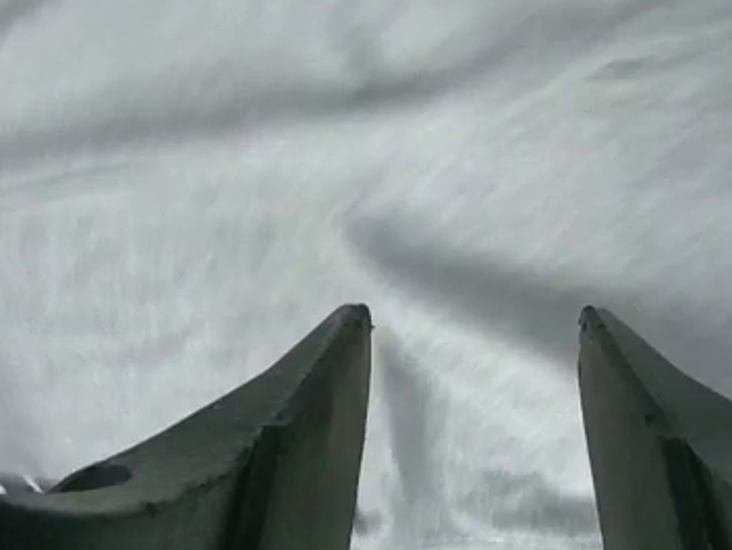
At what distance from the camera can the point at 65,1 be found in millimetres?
308

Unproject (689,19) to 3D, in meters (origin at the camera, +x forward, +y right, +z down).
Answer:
(0.213, 0.090, -0.071)

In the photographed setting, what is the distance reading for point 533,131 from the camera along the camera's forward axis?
249mm

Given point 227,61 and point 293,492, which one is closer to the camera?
point 293,492

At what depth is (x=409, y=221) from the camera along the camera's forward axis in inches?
10.97

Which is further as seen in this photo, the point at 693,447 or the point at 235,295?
the point at 235,295

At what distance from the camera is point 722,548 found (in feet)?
0.206

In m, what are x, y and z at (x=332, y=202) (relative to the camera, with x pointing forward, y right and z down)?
(0.297, -0.011, -0.027)

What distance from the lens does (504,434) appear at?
0.310 m

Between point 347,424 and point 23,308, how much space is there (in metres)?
0.321

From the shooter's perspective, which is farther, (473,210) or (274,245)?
(274,245)

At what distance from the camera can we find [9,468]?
0.488m

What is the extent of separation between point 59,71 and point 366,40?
13.5 cm

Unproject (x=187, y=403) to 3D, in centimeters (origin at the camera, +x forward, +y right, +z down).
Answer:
(38.8, -8.0, 5.8)

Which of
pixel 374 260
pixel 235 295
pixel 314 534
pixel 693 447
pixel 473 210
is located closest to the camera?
pixel 693 447

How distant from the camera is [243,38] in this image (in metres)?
0.282

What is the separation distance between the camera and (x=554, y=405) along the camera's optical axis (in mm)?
294

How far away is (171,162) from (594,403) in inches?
9.18

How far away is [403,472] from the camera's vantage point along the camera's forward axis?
343 millimetres

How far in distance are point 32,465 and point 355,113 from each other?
0.310 meters

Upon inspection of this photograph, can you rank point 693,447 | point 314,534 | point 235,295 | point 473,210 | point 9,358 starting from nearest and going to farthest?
1. point 693,447
2. point 314,534
3. point 473,210
4. point 235,295
5. point 9,358

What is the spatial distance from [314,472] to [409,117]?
0.177 metres

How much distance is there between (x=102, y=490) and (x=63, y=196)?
0.308 metres
